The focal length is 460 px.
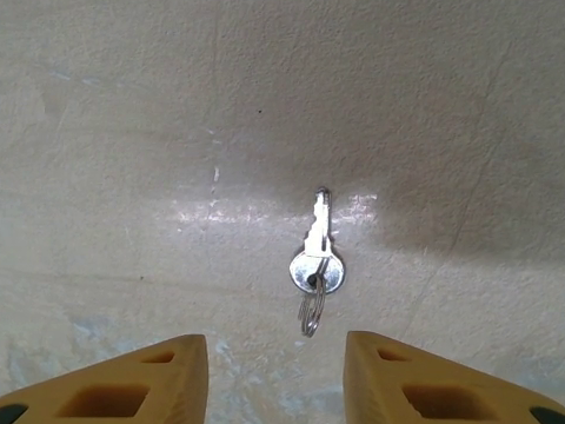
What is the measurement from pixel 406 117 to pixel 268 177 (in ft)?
0.116

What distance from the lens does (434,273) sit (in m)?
0.114

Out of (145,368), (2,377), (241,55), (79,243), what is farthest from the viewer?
(2,377)

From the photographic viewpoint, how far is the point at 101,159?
125 mm

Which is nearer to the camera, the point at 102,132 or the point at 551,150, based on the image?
the point at 551,150

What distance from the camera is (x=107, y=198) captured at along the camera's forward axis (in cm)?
13.1

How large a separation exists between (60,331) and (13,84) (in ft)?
0.293

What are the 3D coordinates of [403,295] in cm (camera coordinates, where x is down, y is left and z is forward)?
(2.1, -3.0, 11.9)

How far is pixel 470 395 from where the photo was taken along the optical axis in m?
0.072

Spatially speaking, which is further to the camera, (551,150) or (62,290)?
(62,290)

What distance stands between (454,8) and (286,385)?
0.115 m

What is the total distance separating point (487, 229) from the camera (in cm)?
10.5

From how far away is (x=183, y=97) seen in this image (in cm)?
10.9

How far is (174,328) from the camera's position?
148mm

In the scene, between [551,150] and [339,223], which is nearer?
[551,150]

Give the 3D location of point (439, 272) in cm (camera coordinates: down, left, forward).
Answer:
(1.5, -3.8, 11.3)

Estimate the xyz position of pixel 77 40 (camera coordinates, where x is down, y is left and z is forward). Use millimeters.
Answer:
(-42, 50, 110)

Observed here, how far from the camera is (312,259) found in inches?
4.75

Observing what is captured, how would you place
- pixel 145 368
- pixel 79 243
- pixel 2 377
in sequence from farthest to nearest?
pixel 2 377
pixel 79 243
pixel 145 368

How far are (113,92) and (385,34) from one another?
6.7cm

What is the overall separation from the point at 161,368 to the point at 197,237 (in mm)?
55

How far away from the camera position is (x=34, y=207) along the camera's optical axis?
14.0cm

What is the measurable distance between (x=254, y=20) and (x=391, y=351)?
71 mm
